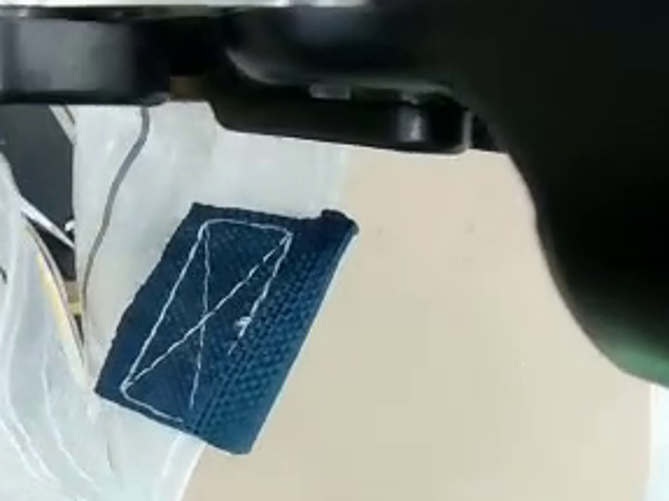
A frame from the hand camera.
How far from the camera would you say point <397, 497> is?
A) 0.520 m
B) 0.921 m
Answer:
A) 0.520 m
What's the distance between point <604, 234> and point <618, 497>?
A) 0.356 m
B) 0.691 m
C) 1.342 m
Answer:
B) 0.691 m
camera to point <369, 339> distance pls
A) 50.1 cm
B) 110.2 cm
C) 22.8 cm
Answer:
A) 50.1 cm
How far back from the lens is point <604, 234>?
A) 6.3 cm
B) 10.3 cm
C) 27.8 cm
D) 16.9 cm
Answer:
A) 6.3 cm
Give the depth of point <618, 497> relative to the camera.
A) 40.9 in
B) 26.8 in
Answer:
B) 26.8 in
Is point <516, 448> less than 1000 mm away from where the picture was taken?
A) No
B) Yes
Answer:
B) Yes
